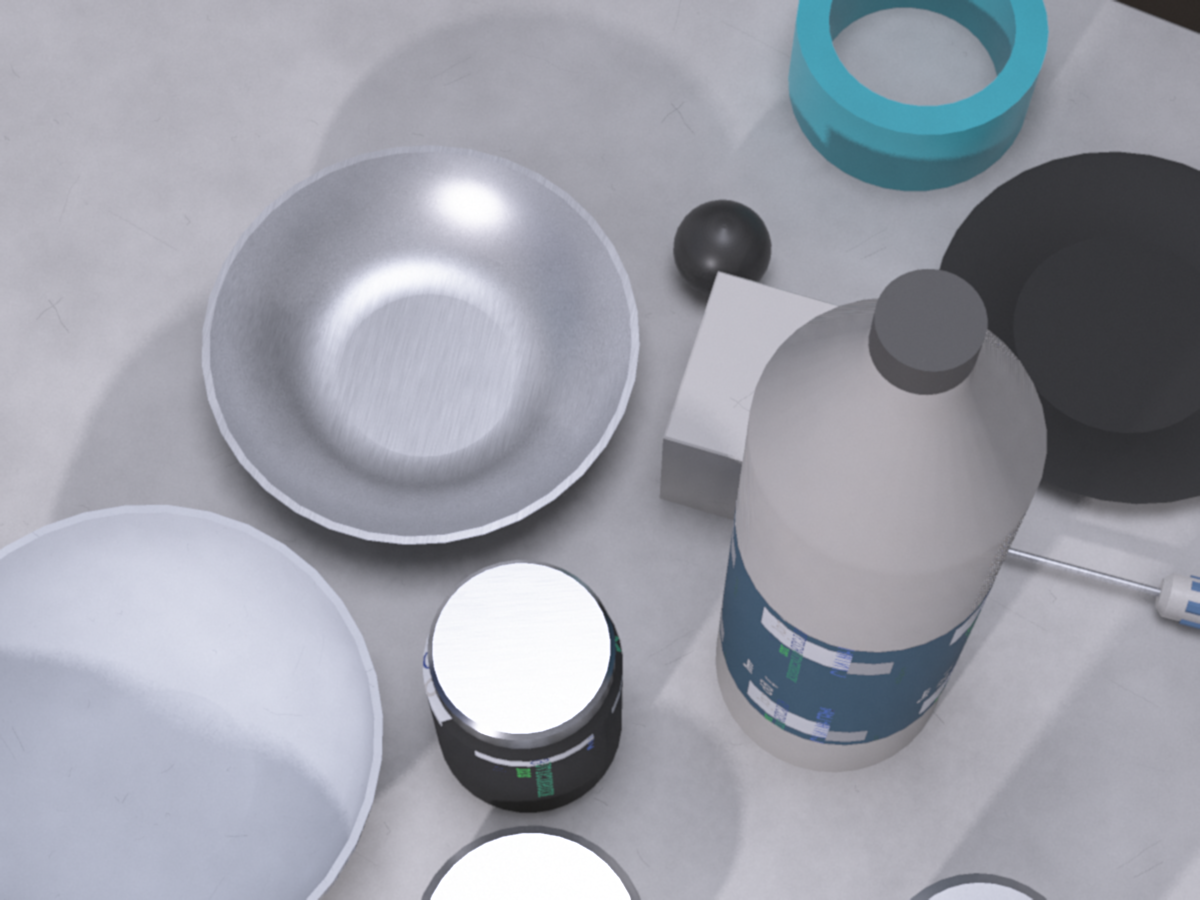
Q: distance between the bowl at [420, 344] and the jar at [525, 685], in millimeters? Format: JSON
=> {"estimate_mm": 203}
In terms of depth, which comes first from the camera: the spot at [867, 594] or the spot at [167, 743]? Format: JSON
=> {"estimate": "spot at [867, 594]"}
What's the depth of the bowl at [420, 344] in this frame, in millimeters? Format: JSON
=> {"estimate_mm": 970}
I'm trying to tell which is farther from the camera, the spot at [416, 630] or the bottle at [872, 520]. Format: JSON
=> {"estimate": "spot at [416, 630]"}
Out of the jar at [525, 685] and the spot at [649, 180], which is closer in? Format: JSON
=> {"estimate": "jar at [525, 685]"}
